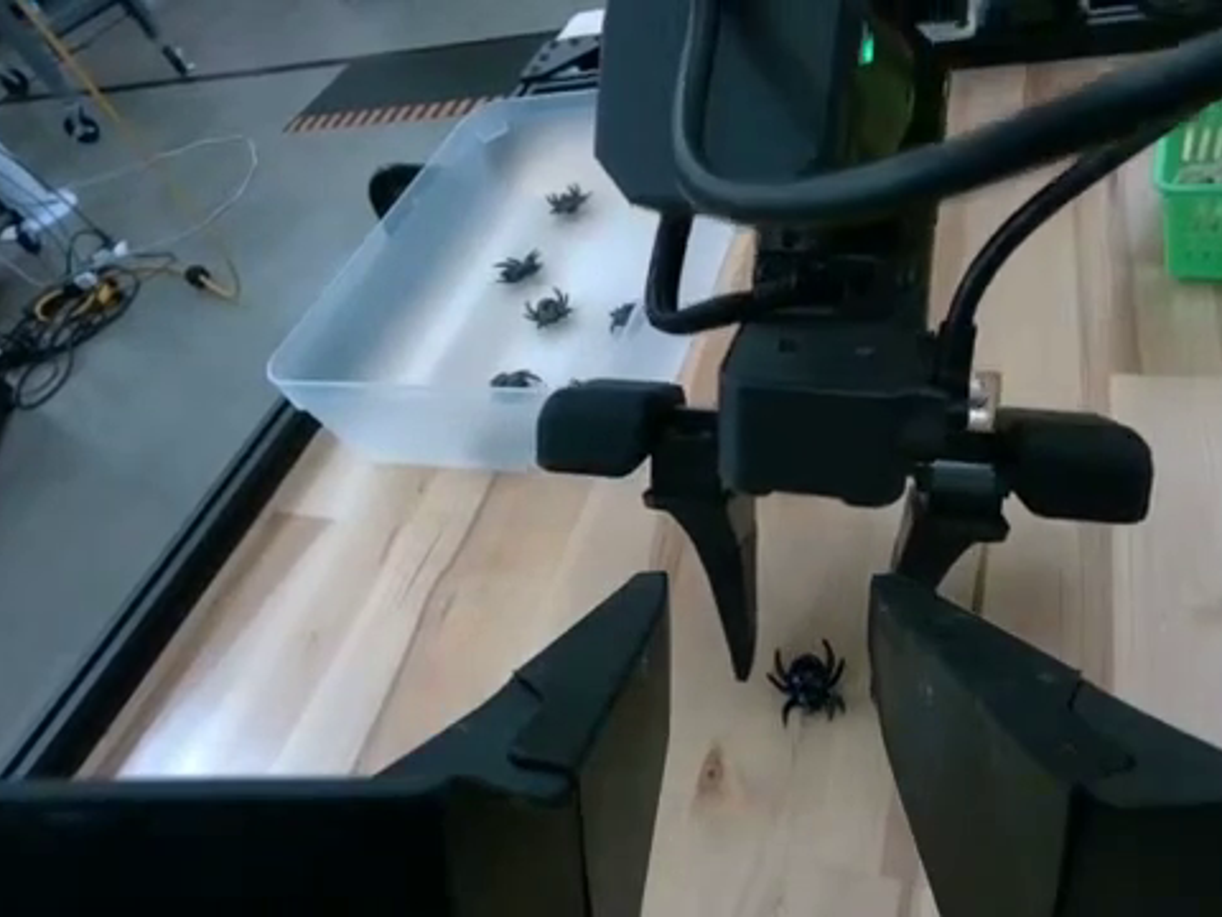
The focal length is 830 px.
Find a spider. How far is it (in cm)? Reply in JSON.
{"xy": [805, 681], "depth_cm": 29.5}
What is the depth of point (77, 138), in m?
3.475
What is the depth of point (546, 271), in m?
0.499
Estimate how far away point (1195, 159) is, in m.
0.413
